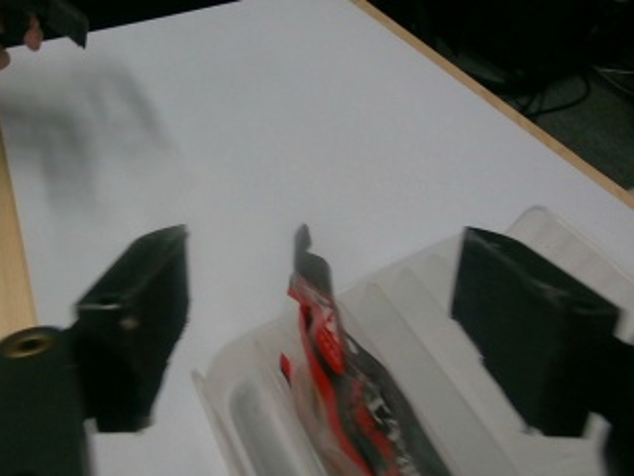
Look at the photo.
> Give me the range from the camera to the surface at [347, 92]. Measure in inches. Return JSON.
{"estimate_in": 19.8}
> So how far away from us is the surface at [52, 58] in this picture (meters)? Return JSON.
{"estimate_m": 0.510}
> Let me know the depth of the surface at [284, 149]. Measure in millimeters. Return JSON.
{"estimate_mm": 435}
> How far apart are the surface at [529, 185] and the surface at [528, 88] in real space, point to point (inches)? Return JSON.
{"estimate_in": 56.9}
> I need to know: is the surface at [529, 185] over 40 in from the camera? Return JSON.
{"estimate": false}
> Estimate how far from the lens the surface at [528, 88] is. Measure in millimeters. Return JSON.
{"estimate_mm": 1655}
